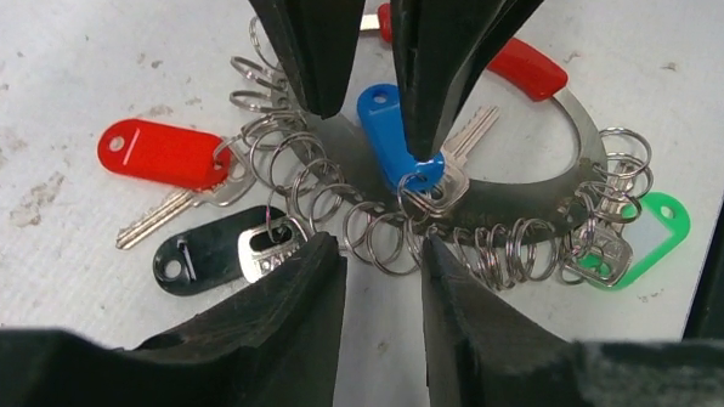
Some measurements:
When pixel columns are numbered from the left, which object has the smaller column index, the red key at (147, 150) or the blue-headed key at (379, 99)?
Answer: the red key
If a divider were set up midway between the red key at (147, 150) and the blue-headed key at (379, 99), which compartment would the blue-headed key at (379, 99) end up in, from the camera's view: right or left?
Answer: right
